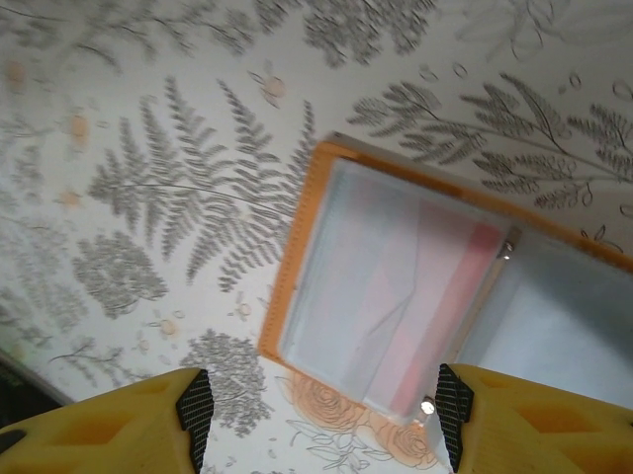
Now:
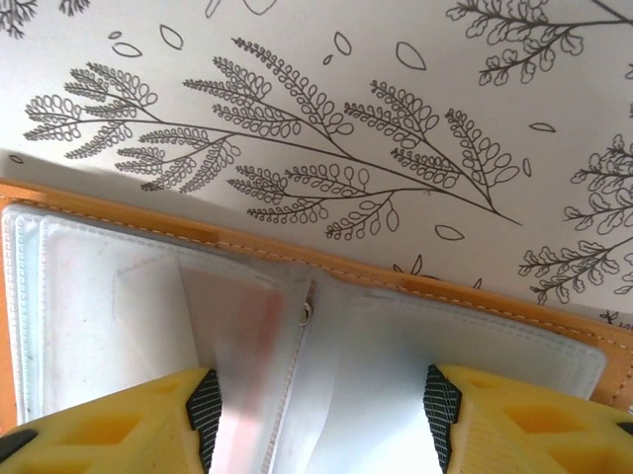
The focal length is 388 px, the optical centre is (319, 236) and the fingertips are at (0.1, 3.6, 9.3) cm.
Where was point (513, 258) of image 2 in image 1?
out of view
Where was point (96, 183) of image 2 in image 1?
[384, 152]
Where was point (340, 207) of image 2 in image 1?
[549, 186]
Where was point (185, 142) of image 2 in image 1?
[451, 134]
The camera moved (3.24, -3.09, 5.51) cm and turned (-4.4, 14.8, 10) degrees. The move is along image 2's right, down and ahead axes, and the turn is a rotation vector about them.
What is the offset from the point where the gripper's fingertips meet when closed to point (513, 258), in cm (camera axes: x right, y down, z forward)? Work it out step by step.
Same point in image 1: out of view, so can't triangulate
Depth ≈ 8.4 cm
Right of the camera = (x - centre x) * depth / focal length = (513 - 319) * 8.4 / 388 = 4.2 cm
Down from the camera = (y - centre y) * depth / focal length = (258 - 236) * 8.4 / 388 = 0.5 cm
From the fingertips = (right, down, depth) - fingertips = (4.2, 0.5, 8.4) - (0.1, 3.6, 9.3) = (4.1, -3.1, -0.9) cm
Between the fingers? no
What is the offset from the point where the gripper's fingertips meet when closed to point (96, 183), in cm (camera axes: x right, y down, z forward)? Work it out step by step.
Same point in image 1: (384, 152)
Lens distortion: small
Corrected for the turn = (384, 152) rotated by (4.4, -14.8, -10) degrees = (265, 119)
Disparity in x = 265 - 96 = 169 px
Pixels from centre = 265 - 319 = -54 px
Depth = (focal length * move right - pixels from centre * move ahead) / disparity = (388 * 3.24 - (-54) * 5.51) / 169 = (1257.12 - (-297.54)) / 169 = 1554.66 / 169 = 9.2 cm
Right of the camera = (x - centre x) * depth / focal length = (96 - 319) * 9.2 / 388 = -5.3 cm
Down from the camera = (y - centre y) * depth / focal length = (183 - 236) * 9.2 / 388 = -1.3 cm
From the fingertips = (right, down, depth) - fingertips = (-5.3, -1.3, 9.2) - (0.1, 3.6, 9.3) = (-5.4, -4.9, -0.1) cm
Between the fingers? no
